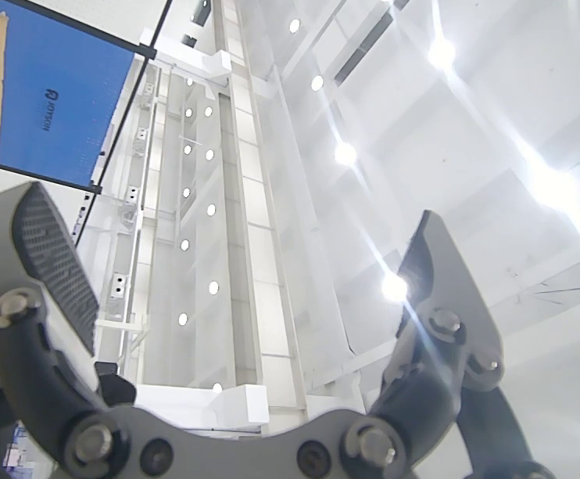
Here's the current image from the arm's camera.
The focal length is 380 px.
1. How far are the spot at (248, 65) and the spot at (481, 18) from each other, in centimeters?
441.6 centimeters
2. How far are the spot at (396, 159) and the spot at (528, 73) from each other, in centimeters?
164.6 centimeters
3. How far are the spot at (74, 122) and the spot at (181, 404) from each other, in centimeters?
402.7 centimeters
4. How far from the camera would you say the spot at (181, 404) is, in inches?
200.8 inches
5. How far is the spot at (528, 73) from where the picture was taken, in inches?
149.6 inches
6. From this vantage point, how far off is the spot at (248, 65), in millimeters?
7247 millimeters
